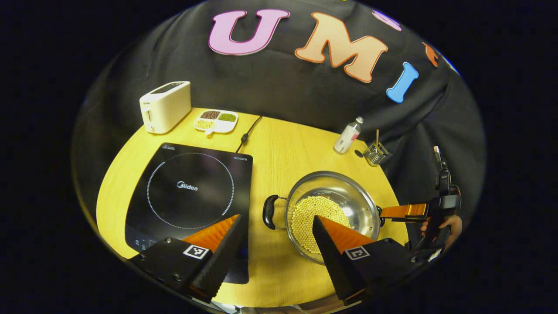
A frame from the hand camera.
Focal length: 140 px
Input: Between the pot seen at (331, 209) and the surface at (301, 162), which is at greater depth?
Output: The surface at (301, 162)
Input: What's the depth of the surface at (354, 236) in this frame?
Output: 0.091 m
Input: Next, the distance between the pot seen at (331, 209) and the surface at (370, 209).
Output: 0.113 m
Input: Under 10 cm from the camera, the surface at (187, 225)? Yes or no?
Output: No
